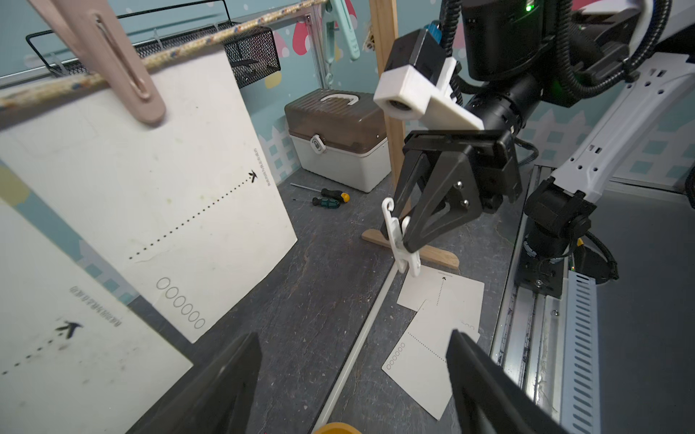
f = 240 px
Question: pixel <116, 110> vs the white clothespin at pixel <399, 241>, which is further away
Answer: white clothespin at pixel <399, 241>

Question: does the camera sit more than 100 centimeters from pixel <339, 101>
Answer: no

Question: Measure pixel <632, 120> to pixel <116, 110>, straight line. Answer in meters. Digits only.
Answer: 0.577

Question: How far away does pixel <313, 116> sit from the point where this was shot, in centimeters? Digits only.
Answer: 69.1

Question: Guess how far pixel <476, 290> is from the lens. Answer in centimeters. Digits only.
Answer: 45.4

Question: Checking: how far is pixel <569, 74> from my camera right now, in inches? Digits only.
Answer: 8.0

